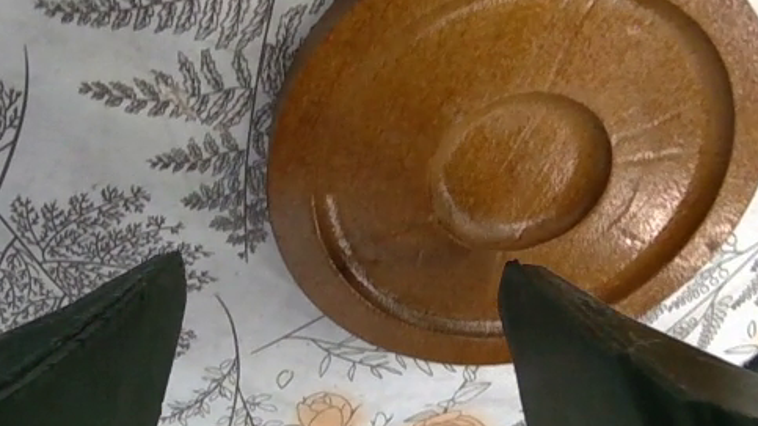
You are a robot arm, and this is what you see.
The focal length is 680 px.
jaw tip to the dark-brown round wooden coaster near (529, 102) distance = 2.2 in.
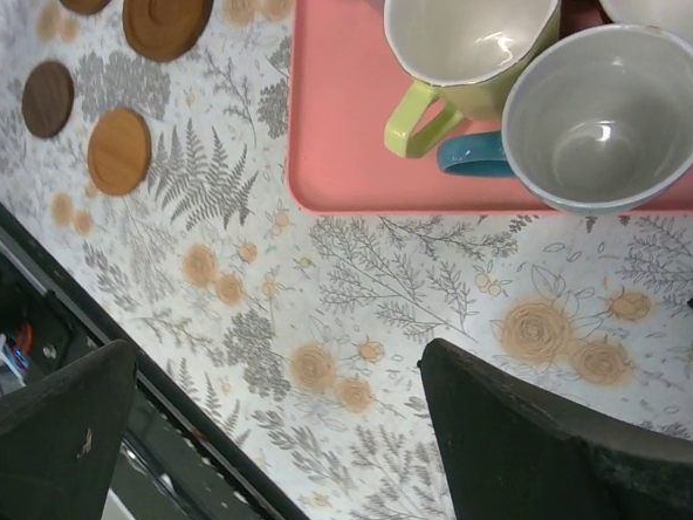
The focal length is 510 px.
jaw tip to the coaster near (119, 152) distance = 17.3 in.
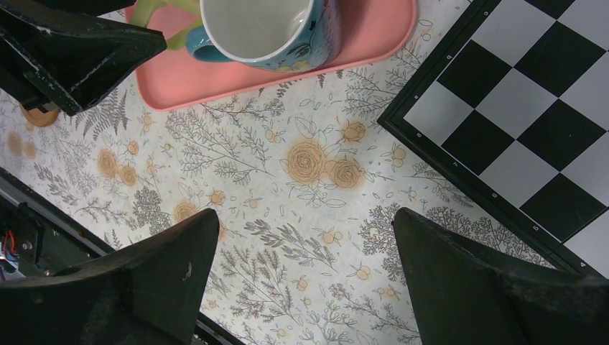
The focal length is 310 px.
jaw tip to the light blue cup near (276, 35) distance = 7.4 in.
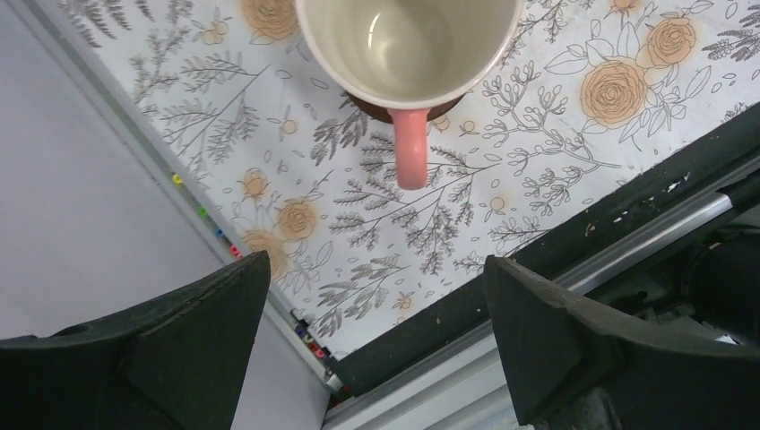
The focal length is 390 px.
jaw tip to the salmon mug near (407, 51) distance = 6.1 in.
